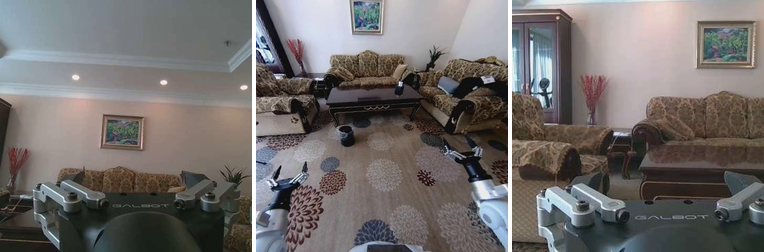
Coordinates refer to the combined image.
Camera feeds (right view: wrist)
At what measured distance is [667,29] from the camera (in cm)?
360.6

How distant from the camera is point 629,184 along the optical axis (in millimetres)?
2891

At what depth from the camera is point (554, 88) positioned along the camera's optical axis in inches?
136.83

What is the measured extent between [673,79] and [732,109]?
2.930 ft

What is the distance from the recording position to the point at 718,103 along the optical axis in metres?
3.35

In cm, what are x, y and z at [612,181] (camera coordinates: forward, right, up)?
(299.8, -28.3, -60.8)

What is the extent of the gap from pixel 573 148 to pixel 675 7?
9.149 feet

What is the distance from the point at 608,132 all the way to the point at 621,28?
1.92m

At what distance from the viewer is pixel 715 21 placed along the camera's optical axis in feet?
11.46

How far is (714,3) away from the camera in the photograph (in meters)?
3.49

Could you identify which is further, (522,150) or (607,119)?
(607,119)

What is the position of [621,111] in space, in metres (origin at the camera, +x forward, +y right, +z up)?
(3.793, -0.237, 0.212)

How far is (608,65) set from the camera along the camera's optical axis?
147.85 inches

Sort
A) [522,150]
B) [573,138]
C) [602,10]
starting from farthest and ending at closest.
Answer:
[602,10] > [573,138] > [522,150]

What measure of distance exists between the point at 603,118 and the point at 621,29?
1.27m

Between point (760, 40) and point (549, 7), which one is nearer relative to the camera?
point (760, 40)

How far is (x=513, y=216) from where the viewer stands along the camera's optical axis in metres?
1.63
